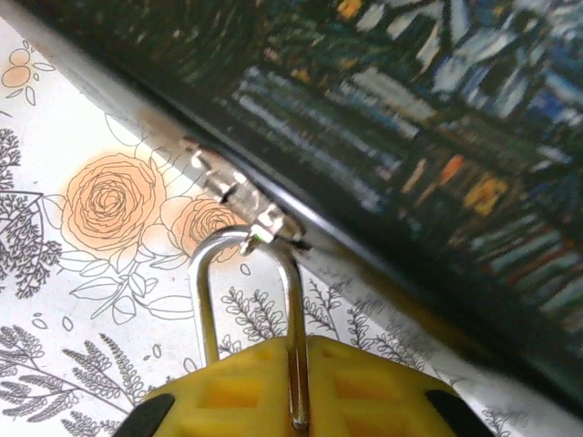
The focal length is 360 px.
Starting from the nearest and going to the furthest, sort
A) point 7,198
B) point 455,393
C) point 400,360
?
point 455,393
point 400,360
point 7,198

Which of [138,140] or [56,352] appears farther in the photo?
[138,140]

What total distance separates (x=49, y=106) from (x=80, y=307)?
87 millimetres

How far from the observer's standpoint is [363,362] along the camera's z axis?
0.074 meters

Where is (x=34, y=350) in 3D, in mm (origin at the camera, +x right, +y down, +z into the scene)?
(-91, 46, 123)

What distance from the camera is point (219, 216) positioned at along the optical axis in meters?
0.132

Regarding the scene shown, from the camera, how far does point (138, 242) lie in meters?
0.131

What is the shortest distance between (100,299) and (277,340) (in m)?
0.077

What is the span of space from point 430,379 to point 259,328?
6.6 cm

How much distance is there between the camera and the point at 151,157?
0.461ft

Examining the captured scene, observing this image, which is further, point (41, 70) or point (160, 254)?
point (41, 70)

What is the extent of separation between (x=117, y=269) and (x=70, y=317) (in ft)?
0.074

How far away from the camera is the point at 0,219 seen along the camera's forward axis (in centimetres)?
13.7

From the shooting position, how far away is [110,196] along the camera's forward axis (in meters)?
0.137

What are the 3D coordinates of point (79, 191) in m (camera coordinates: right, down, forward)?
(-0.084, -0.010, 0.138)

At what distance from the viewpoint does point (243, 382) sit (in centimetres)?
7.1

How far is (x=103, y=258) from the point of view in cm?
13.1

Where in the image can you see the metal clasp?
(264,223)
